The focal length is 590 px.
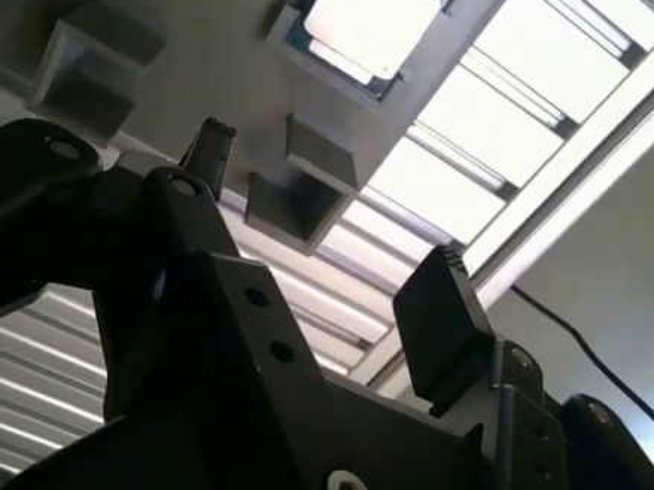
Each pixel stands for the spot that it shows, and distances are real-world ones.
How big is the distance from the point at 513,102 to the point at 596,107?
39mm

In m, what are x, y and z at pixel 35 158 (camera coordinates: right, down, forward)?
(-0.048, -0.014, 0.094)

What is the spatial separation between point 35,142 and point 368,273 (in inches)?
9.14

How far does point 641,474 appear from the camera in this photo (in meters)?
0.099

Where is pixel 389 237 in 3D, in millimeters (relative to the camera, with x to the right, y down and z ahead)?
(32, -4, 304)

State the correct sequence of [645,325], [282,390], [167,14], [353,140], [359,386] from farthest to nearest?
[645,325] → [353,140] → [167,14] → [359,386] → [282,390]

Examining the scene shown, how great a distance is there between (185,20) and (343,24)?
0.065 meters

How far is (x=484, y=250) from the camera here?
31.0 centimetres

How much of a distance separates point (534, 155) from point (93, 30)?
0.657 ft

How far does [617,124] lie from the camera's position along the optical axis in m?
0.278

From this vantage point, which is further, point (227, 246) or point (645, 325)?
point (645, 325)

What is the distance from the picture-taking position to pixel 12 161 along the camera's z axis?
0.090 m

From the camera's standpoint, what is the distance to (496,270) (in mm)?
316

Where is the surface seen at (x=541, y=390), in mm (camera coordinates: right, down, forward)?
(41, 28, 113)

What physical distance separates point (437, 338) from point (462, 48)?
0.507ft

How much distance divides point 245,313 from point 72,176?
0.040 meters

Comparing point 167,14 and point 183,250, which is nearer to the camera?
point 183,250

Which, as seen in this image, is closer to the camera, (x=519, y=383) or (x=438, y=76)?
(x=519, y=383)

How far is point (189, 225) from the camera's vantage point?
3.82 inches

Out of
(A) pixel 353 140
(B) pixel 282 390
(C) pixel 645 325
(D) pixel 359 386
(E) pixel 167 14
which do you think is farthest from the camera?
(C) pixel 645 325

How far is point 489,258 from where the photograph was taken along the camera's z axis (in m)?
0.317

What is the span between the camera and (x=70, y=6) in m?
0.229

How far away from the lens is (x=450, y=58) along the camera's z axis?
247 millimetres
